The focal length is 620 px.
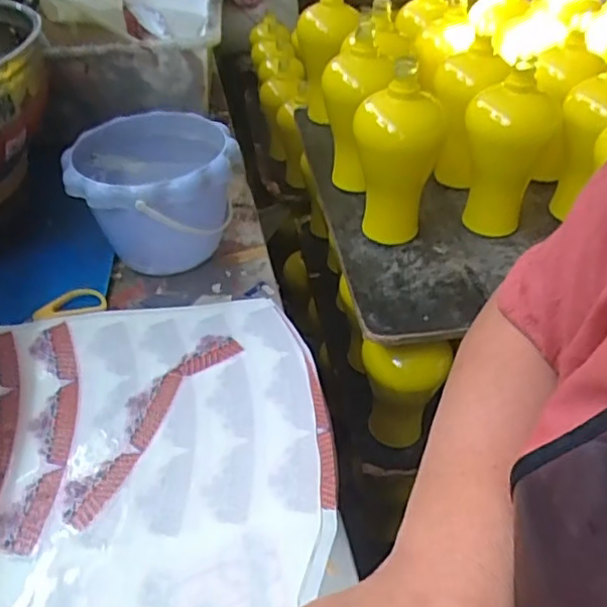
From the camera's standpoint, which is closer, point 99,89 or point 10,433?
point 10,433

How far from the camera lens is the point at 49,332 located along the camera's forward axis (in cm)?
53.1

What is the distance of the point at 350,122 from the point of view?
78.8 centimetres

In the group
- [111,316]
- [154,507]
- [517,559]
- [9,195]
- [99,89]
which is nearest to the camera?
[517,559]

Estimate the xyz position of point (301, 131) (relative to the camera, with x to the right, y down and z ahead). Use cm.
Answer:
(-0.3, -30.3, 108.8)

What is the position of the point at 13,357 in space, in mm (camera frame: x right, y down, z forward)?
(-243, 45, 518)

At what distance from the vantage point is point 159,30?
2.552ft

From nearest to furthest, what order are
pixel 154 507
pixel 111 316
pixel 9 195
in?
pixel 154 507, pixel 111 316, pixel 9 195

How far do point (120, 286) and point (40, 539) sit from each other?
10.47 inches

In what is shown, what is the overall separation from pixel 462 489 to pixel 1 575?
0.28 m

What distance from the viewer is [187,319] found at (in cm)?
55.4

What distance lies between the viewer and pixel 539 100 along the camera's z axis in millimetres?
683

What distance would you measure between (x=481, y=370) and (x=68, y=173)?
0.39 meters

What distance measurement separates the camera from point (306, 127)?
3.550 feet

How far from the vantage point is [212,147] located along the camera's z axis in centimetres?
59.6

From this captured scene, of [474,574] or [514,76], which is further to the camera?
[514,76]

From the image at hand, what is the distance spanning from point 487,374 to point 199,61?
53.8 cm

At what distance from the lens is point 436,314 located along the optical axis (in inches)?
26.02

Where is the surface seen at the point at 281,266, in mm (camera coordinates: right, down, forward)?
(-47, -79, 1329)

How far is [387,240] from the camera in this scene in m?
0.80

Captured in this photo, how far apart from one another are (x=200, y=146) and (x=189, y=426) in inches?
11.35

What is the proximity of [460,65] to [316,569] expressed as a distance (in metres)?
0.65

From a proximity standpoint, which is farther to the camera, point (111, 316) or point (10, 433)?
point (111, 316)
